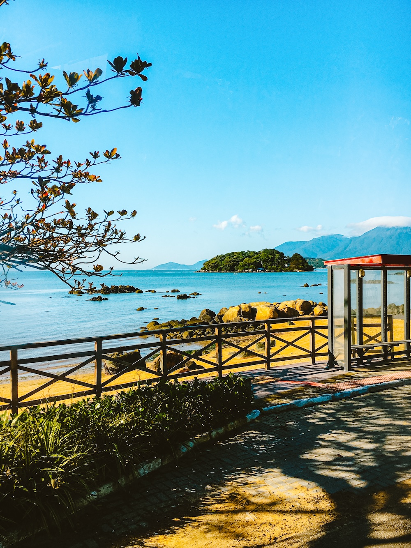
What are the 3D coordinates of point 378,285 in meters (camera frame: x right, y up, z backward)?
(4.82, -0.31, -10.76)

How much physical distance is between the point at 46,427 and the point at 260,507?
2.50 metres

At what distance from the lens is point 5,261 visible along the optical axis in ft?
11.9

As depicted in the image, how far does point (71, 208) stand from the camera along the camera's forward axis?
171 inches

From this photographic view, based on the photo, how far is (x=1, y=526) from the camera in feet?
11.3

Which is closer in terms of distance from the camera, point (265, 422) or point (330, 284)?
point (265, 422)

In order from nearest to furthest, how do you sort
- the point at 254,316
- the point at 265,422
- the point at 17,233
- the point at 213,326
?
the point at 17,233 < the point at 265,422 < the point at 213,326 < the point at 254,316

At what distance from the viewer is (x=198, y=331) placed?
92.6 feet

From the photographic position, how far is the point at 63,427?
15.2 ft

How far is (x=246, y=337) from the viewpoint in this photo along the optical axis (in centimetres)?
2602

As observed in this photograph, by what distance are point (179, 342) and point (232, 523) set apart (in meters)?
6.44

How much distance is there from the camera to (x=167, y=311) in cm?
5097

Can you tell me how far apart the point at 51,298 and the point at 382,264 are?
255 ft

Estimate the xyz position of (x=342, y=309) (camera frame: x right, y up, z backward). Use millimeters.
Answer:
(3713, -952, -10469)

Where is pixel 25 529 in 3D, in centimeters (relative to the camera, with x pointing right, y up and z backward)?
(-165, -235, -354)

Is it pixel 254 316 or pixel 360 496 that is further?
pixel 254 316

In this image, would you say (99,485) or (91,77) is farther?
(99,485)

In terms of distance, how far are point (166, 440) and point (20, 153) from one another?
403 centimetres

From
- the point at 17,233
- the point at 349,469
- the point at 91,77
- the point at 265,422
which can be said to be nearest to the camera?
the point at 91,77

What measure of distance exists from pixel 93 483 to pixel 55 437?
2.16 feet

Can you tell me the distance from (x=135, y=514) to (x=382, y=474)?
9.58ft

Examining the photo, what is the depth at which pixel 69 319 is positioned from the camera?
45500mm

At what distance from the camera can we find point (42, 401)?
7.45 meters
